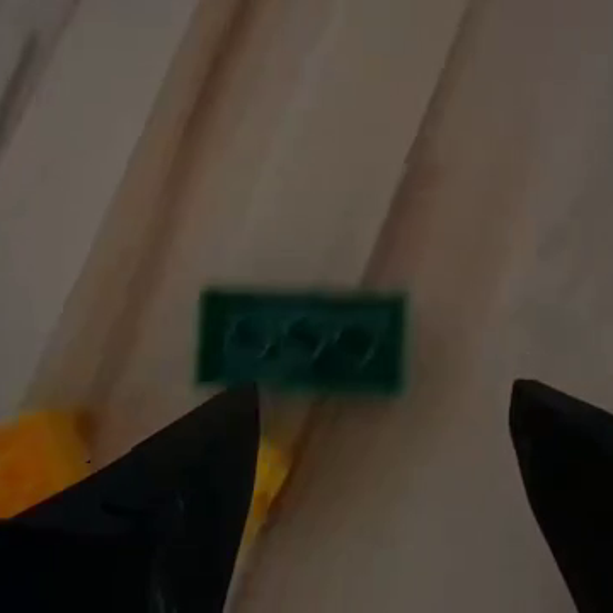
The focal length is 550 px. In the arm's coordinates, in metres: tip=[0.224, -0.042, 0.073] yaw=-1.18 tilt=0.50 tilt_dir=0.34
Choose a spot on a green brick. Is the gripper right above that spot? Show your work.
Green brick: at (300, 341)
Spot straight below the gripper: (363, 402)
Gap right in the image ≈ -0.020 m
Gap up in the image ≈ 0.019 m
Image right, in the arm's axes = (cos(yaw), sin(yaw)) = (cos(-1.18), sin(-1.18)) = (0.381, -0.925)
Image up, in the arm's axes = (-sin(yaw), cos(yaw)) = (0.925, 0.381)
Move = gap right × image right + gap up × image up = -0.020 × (0.381, -0.925) + 0.019 × (0.925, 0.381) = (0.010, 0.026) m
Target = tip + move = (0.224, -0.042) + (0.010, 0.026) = (0.234, -0.016) m
Length of the move = √(0.010² + 0.026²) = 0.028 m
Lined up (within 0.02 m)? 0.028 ≥ 0.02, so no
